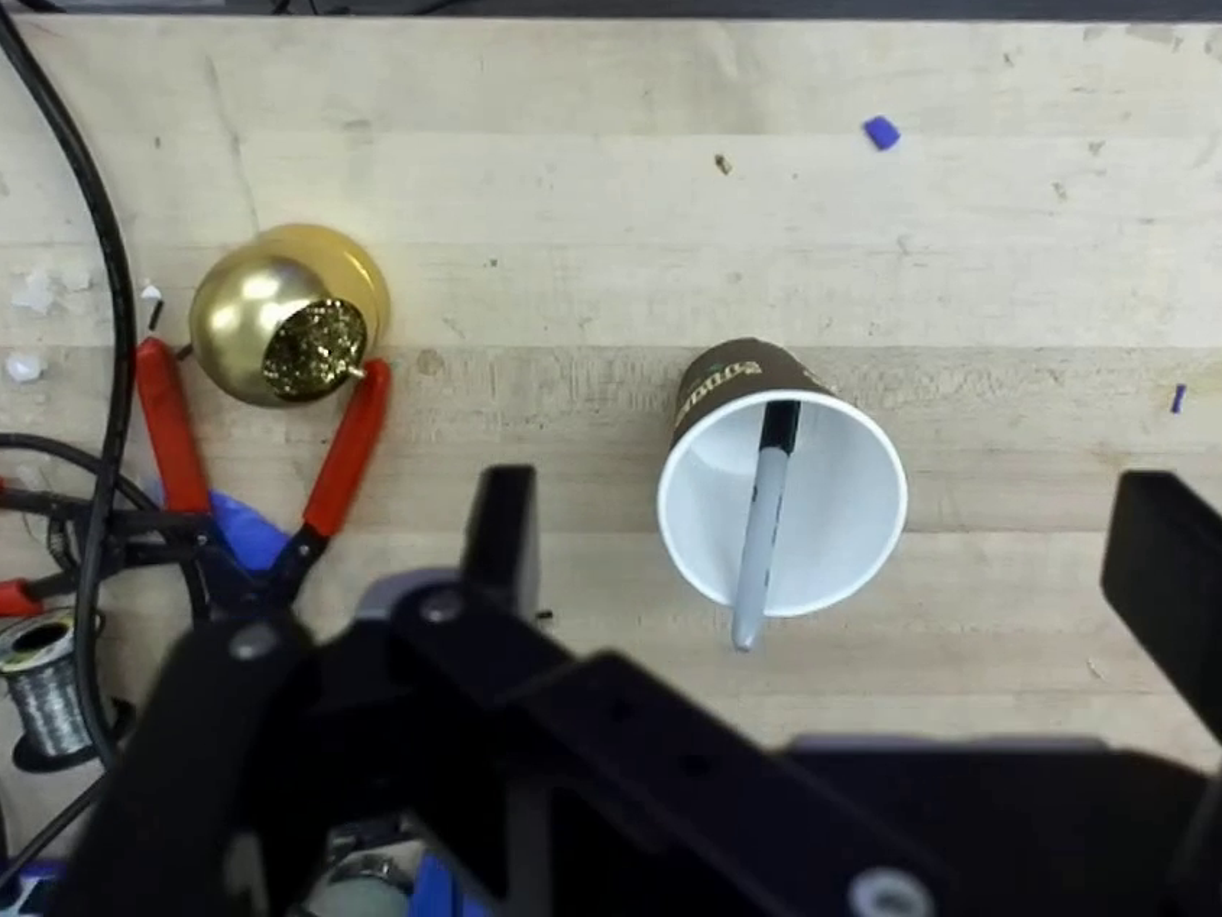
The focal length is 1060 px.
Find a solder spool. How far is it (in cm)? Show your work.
Location: (47, 687)
Opposite edges: (23, 619), (45, 771)
Apparent size = √((45 − 23)² + (771 − 619)²) = 154 px
True size ≈ 6.9 cm
Distance from the camera = focal length × true size ÷ apparent size = 1060 × 6.9 ÷ 154 = 47.5 cm
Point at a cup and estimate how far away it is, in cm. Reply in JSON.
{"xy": [731, 381], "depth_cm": 39.5}
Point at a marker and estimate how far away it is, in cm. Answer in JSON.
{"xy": [764, 528], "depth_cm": 39.9}
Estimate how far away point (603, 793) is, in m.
0.084
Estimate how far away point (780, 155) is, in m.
0.438
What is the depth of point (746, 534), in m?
0.401
